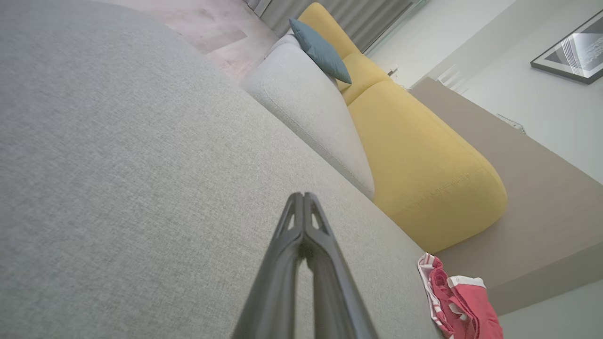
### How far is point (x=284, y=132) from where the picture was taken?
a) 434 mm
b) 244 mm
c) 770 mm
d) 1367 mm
a

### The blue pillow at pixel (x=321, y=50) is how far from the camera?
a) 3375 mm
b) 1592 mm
b

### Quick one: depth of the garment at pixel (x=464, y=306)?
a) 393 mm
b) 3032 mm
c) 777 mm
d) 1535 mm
a

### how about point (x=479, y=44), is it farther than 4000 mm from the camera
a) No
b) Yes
a

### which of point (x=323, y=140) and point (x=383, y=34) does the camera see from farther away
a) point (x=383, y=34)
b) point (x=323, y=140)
a

